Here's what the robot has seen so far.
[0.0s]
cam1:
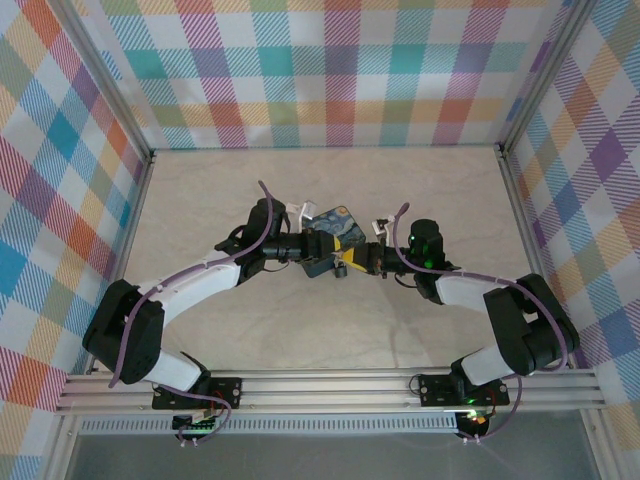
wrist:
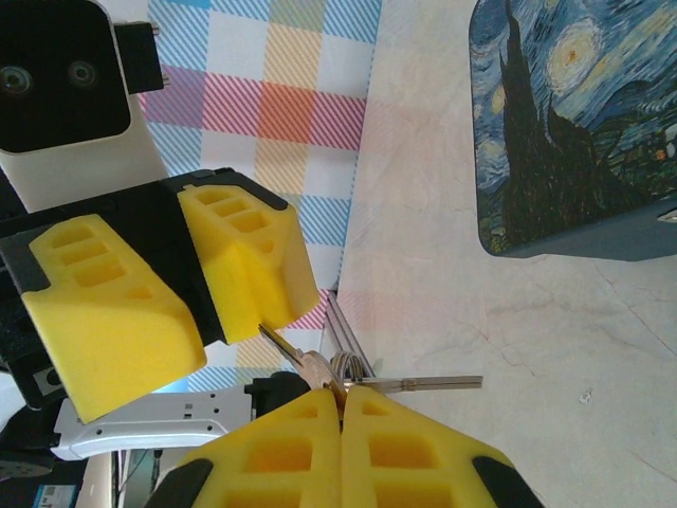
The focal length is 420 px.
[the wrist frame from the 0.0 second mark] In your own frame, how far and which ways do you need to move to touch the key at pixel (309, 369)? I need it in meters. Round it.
Left 0.01m, up 0.00m and forward 0.01m
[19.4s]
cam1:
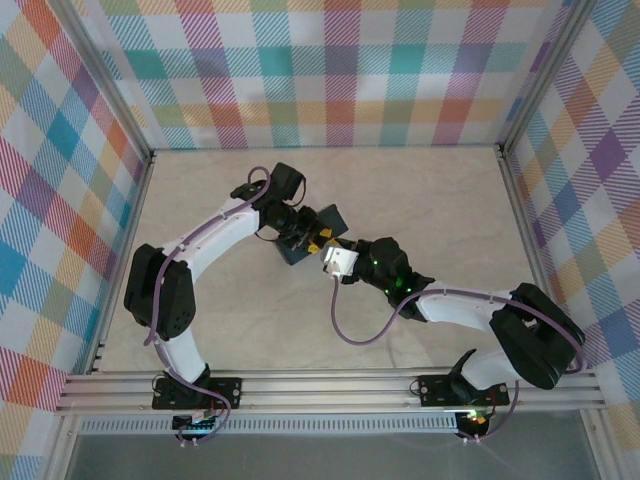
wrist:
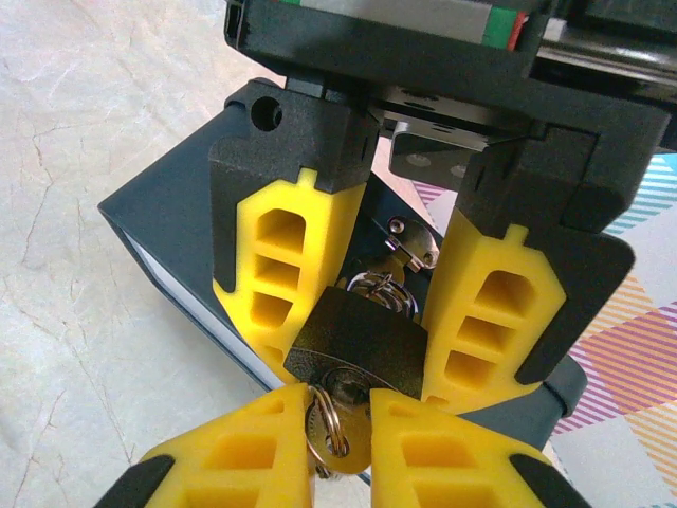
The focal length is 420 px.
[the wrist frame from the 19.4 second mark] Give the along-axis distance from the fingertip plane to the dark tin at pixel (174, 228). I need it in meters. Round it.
0.06m
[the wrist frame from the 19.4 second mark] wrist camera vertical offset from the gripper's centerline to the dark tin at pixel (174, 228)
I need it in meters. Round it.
Up 0.02m
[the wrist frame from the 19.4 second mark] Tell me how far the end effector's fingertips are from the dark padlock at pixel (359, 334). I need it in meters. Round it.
0.02m
